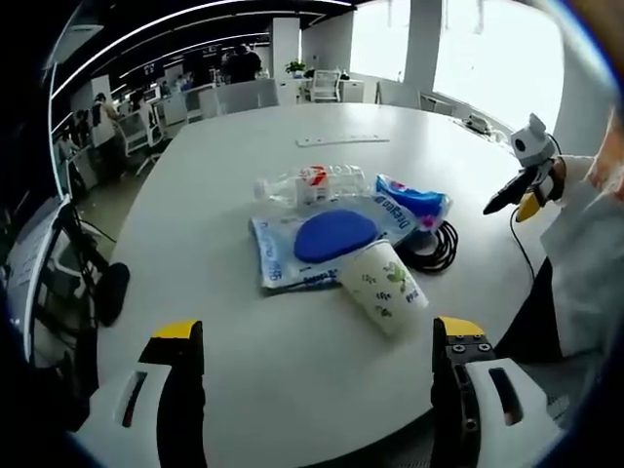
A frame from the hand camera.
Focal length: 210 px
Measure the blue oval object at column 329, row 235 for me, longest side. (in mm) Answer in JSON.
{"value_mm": 109}
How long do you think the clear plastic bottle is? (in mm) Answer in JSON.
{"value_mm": 175}
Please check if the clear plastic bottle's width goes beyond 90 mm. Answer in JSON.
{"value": false}
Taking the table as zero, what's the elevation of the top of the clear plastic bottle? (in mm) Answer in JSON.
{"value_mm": 54}
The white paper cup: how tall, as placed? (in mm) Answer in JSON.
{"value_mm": 63}
